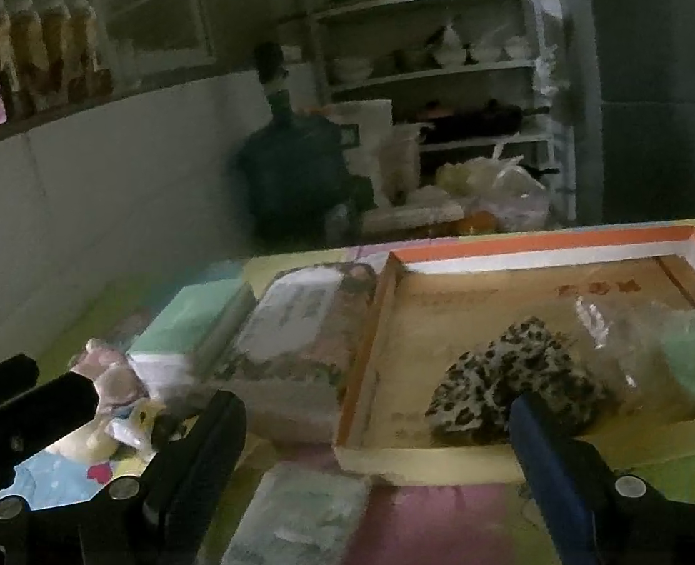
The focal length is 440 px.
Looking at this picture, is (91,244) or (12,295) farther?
(91,244)

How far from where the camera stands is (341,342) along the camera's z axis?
25.6 centimetres

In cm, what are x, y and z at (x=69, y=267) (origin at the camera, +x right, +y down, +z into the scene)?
(-38.4, -2.0, 52.0)

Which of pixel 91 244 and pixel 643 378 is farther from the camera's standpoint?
pixel 91 244

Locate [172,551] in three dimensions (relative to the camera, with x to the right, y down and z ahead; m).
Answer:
(-0.034, 0.049, 0.066)

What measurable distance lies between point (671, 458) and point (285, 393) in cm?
21.3

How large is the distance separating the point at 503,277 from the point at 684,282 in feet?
0.542

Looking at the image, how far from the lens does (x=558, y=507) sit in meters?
0.073

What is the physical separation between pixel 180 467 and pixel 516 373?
18.6 centimetres

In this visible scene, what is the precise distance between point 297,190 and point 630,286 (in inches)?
33.04

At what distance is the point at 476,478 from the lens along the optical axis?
0.647 feet

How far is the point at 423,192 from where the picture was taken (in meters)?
1.337

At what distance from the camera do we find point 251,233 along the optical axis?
108.6cm

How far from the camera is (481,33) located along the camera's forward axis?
5.749 feet

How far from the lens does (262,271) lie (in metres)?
0.497

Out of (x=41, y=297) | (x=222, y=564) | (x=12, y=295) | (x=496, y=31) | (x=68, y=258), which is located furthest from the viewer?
(x=496, y=31)

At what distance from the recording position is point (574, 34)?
61.86 inches

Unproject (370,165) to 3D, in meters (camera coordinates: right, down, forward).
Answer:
(0.068, -0.364, 1.339)

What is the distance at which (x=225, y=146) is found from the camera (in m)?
0.989

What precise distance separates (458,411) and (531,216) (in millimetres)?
920

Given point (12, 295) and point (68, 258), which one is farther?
point (68, 258)

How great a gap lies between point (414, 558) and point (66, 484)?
25.3 centimetres

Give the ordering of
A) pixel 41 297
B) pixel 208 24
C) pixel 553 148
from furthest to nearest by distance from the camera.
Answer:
pixel 553 148 → pixel 208 24 → pixel 41 297
